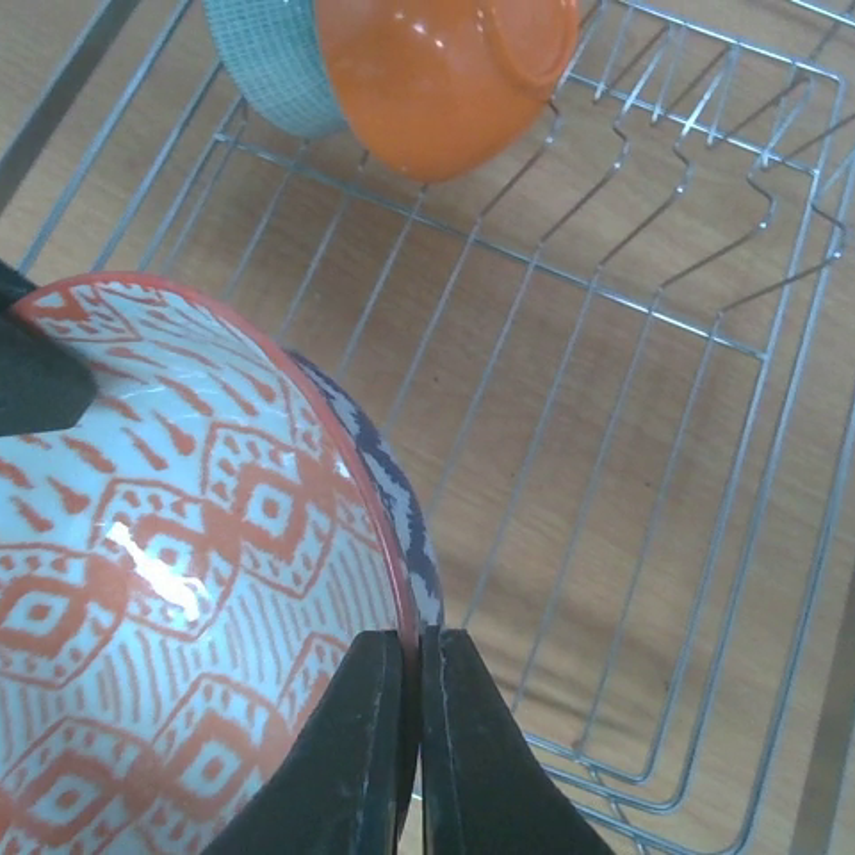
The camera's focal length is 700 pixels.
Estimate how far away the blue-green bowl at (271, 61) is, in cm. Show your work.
Real span ≈ 3.3 cm
Edge pixels: (231, 76), (319, 52)
Apparent span = √((319 - 231)² + (76 - 52)²) = 91 px
Distance from the camera = focal length · real span / apparent span = 700 · 3.3 / 91 = 25.4 cm
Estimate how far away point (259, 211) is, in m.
0.35
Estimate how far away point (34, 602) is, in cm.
15.4
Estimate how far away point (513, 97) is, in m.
0.26
